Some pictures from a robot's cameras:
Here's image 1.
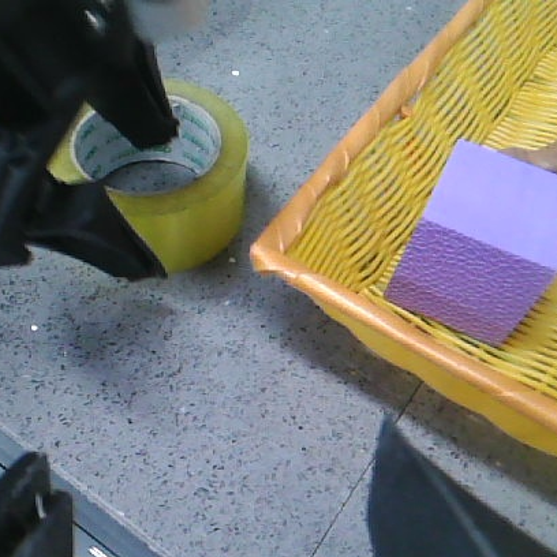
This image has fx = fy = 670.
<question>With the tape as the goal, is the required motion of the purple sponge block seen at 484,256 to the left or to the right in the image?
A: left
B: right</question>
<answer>A</answer>
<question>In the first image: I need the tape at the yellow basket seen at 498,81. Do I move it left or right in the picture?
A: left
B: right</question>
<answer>B</answer>
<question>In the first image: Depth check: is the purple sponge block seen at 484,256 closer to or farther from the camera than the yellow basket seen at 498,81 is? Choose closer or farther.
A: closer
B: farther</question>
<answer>A</answer>
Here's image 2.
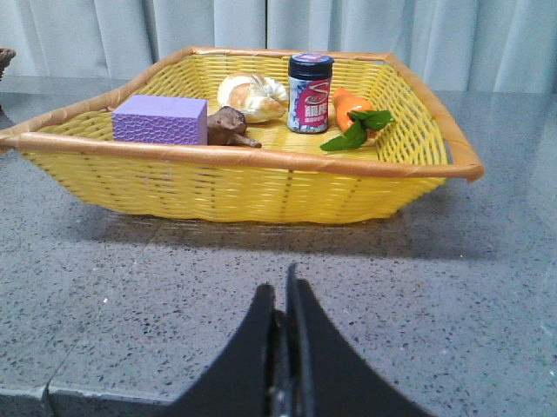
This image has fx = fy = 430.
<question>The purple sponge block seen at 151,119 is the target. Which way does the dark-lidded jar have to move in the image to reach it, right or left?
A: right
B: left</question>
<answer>B</answer>
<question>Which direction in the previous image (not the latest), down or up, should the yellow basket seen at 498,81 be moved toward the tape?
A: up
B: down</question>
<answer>B</answer>
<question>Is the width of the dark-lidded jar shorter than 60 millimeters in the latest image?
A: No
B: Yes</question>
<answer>B</answer>
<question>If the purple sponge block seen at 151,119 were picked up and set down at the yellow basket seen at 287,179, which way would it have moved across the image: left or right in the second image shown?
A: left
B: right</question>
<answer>B</answer>
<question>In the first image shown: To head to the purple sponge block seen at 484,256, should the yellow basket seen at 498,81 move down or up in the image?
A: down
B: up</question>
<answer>A</answer>
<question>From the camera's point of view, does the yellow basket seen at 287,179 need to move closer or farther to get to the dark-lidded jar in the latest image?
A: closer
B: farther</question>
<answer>B</answer>
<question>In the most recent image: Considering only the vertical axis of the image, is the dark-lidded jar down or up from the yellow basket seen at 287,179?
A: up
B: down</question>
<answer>A</answer>
